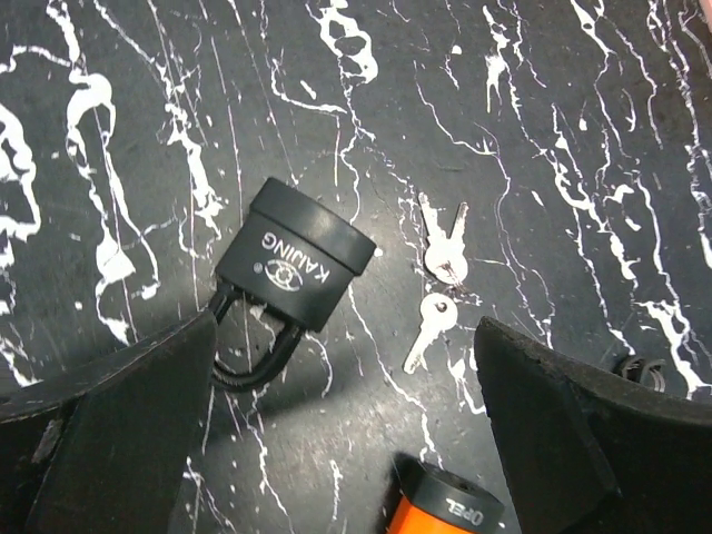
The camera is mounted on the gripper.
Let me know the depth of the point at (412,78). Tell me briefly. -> Looks like 0.235 m.
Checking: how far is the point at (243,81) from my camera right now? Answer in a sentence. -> Its depth is about 0.211 m.
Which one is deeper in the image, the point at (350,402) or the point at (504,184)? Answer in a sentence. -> The point at (504,184), it's more distant.
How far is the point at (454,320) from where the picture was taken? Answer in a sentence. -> I'd say 0.226 m.
